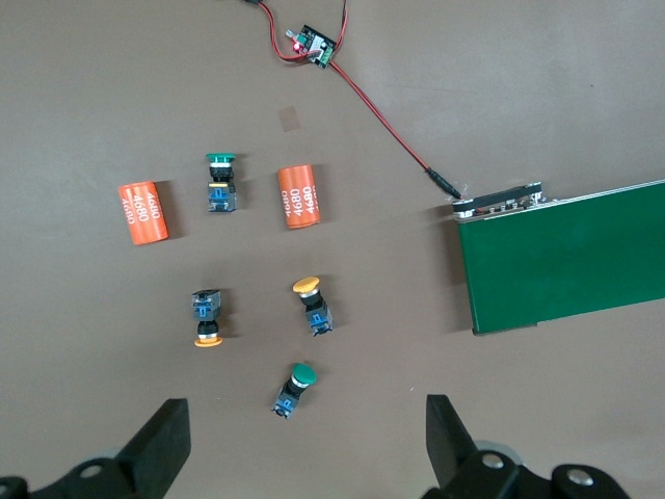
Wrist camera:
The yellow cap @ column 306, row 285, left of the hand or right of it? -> Left.
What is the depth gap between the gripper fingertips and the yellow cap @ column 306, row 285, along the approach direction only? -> About 39.5cm.
